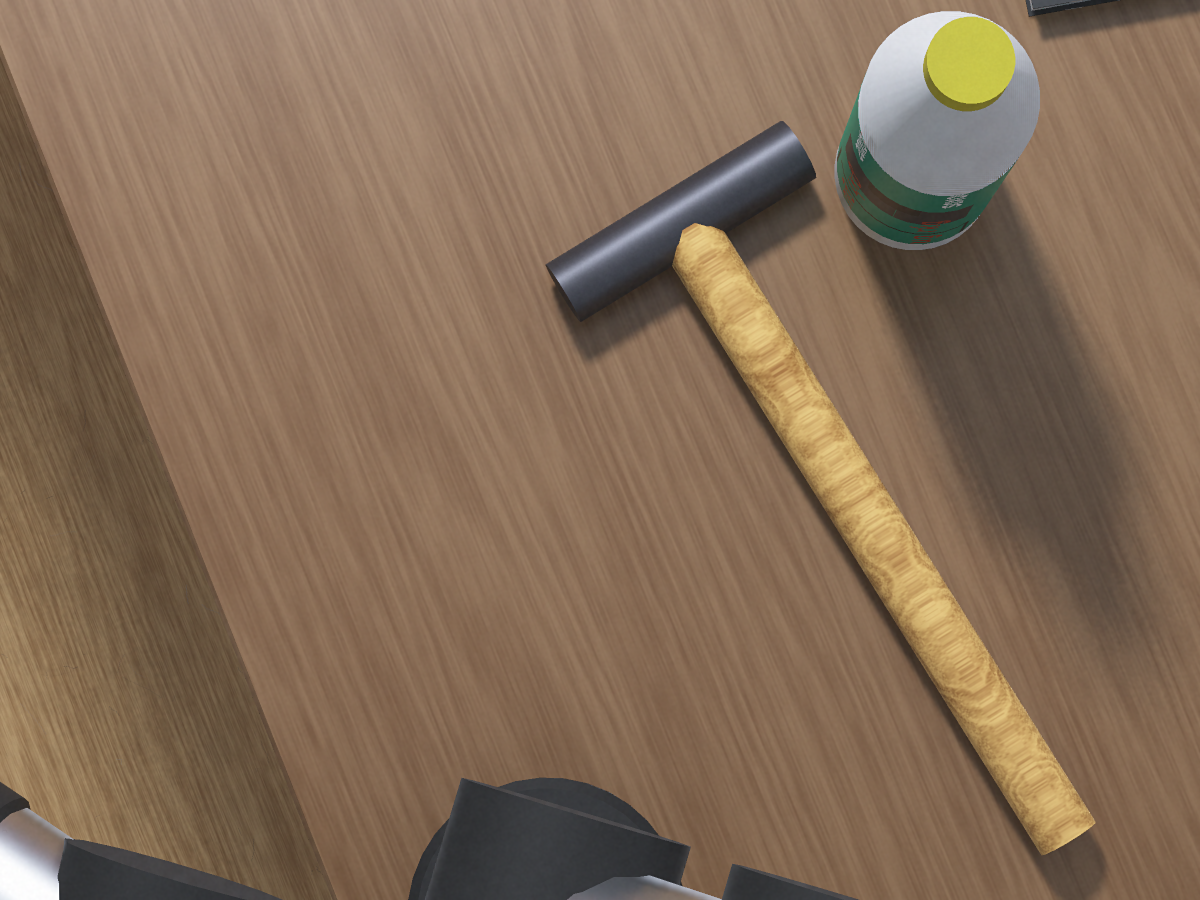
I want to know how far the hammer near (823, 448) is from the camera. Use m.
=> 1.24
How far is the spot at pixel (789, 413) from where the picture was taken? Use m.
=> 1.24
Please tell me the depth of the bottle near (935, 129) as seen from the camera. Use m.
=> 1.11
